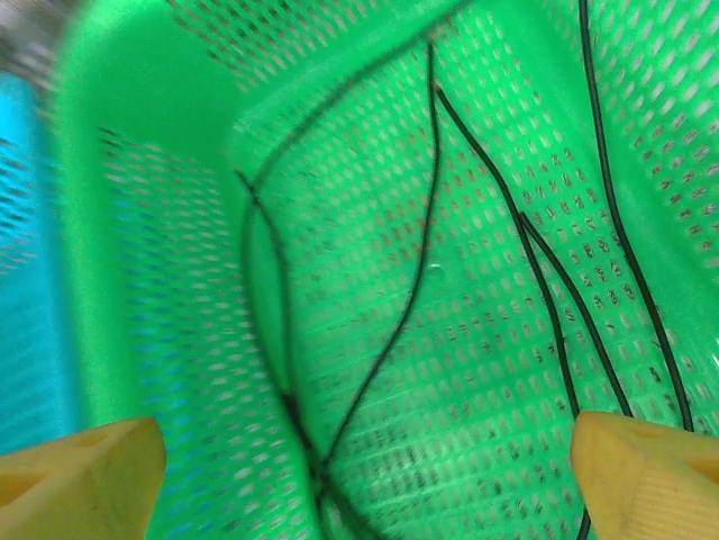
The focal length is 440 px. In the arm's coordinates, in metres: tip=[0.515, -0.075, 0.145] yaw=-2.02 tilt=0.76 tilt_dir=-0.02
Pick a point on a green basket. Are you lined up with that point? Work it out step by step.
Green basket: pixel (183, 92)
Where the gripper would land, going straight down: (464, 401)
Offset right in the image ≈ -0.143 m
Offset up in the image ≈ 0.174 m
Image right, in the arm's axes = (cos(yaw), sin(yaw)) = (cos(-2.02), sin(-2.02)) = (-0.434, -0.901)
Image up, in the arm's axes = (-sin(yaw), cos(yaw)) = (0.901, -0.434)
Move = offset right × image right + offset up × image up = -0.143 × (-0.434, -0.901) + 0.174 × (0.901, -0.434) = (0.219, 0.053) m
Goal = tip + move = (0.515, -0.075) + (0.219, 0.053) = (0.734, -0.022) m
Length of the move = √(0.219² + 0.053²) = 0.225 m
Lined up (within 0.02 m)? 0.225 ≥ 0.02, so no
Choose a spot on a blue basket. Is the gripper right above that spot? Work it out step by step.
Blue basket: pixel (38, 402)
Where the gripper would land, going straight down: (464, 401)
Offset right in the image ≈ -0.307 m
Offset up in the image ≈ -0.004 m
Image right, in the arm's axes = (cos(yaw), sin(yaw)) = (cos(-2.02), sin(-2.02)) = (-0.434, -0.901)
Image up, in the arm's axes = (-sin(yaw), cos(yaw)) = (0.901, -0.434)
Move = offset right × image right + offset up × image up = -0.307 × (-0.434, -0.901) + (-0.004) × (0.901, -0.434) = (0.130, 0.278) m
Goal = tip + move = (0.515, -0.075) + (0.130, 0.278) = (0.645, 0.203) m
Length of the move = √(0.130² + 0.278²) = 0.307 m
Lined up (within 0.02 m)? 0.307 ≥ 0.02, so no
